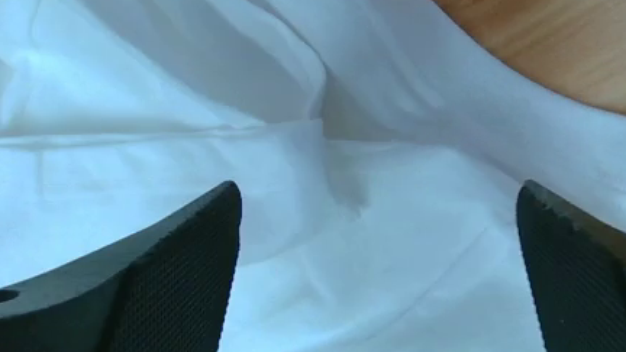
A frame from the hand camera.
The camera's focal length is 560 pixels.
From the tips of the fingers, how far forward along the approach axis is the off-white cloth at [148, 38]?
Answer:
The off-white cloth at [148, 38]: 6.5 centimetres.
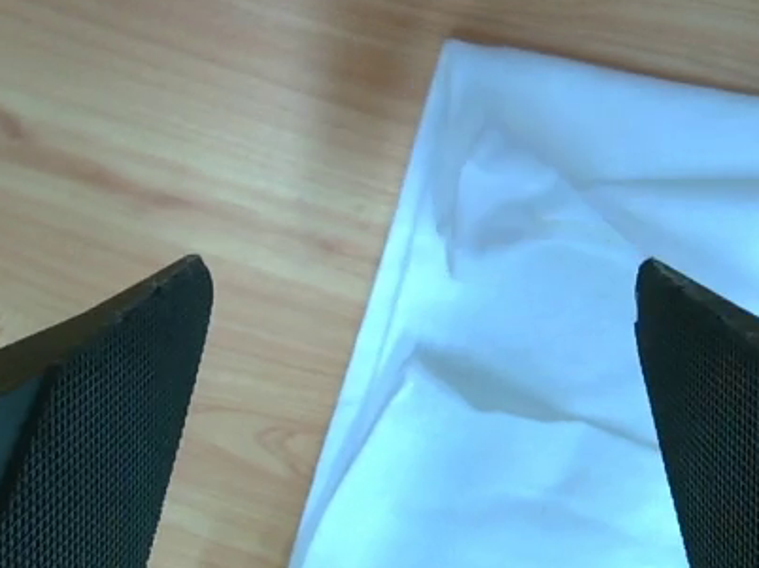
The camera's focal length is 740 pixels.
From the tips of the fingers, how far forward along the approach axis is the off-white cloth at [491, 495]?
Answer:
The off-white cloth at [491, 495]: 0.9 centimetres.
